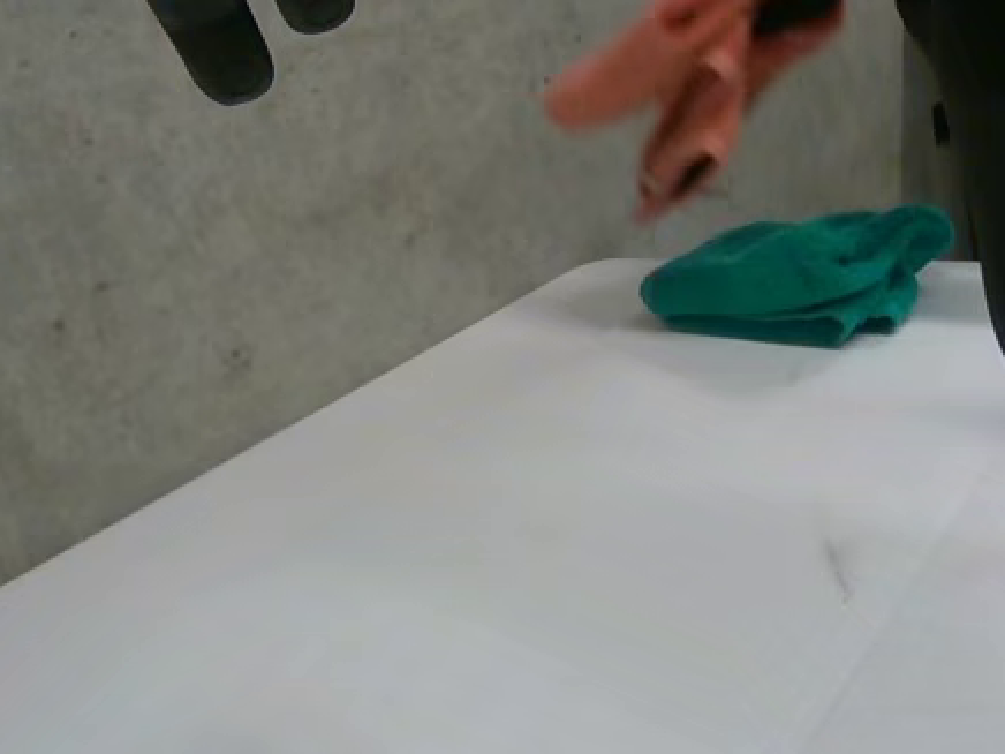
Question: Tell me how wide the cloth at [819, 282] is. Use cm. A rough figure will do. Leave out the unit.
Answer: 9

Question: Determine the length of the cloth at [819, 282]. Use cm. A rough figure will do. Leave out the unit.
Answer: 22

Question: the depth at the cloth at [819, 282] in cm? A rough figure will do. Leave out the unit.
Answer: 63

